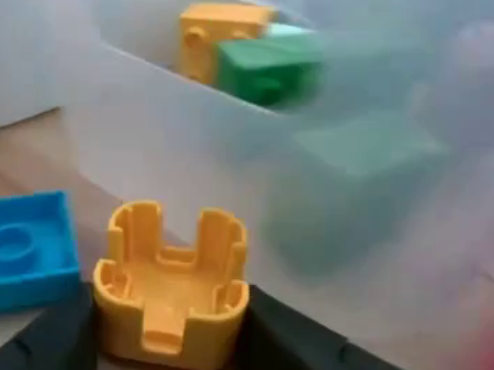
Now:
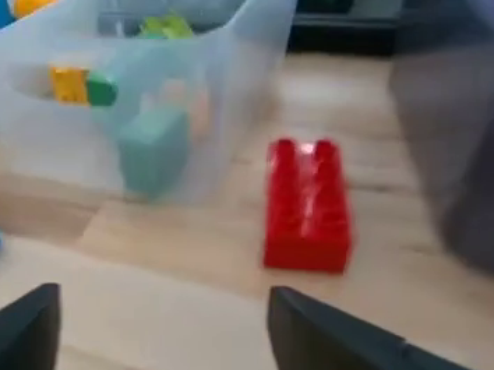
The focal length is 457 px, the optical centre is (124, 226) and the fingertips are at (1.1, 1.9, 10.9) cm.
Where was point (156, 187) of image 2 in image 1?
[326, 269]
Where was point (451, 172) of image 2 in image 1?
out of view
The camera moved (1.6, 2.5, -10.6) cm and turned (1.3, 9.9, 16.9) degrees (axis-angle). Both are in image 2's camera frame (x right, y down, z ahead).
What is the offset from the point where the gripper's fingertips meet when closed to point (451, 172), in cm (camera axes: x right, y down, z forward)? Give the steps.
In image 1: out of view, so can't triangulate
Estimated depth ≈ 17.7 cm
Right of the camera = (x - centre x) * depth / focal length = (451 - 124) * 17.7 / 457 = 12.7 cm
Down from the camera = (y - centre y) * depth / focal length = (172 - 226) * 17.7 / 457 = -2.1 cm
Offset = (right, down, depth) - fingertips = (12.7, -2.1, 17.7) - (1.1, 1.9, 10.9) = (11.6, -4.0, 6.8) cm
Between the fingers? no
